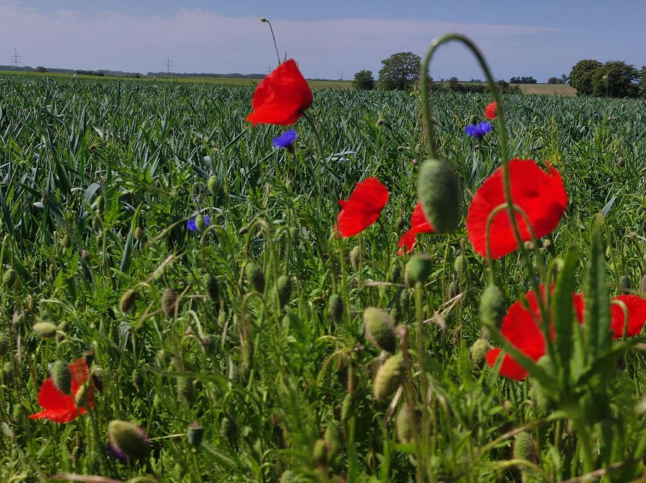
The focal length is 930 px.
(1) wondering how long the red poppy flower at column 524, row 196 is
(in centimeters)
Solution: 6.9
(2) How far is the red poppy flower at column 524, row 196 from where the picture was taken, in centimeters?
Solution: 58.3
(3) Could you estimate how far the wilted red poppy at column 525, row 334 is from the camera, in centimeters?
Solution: 53.4
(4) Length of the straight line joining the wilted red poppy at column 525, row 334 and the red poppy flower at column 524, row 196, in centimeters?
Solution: 9.6
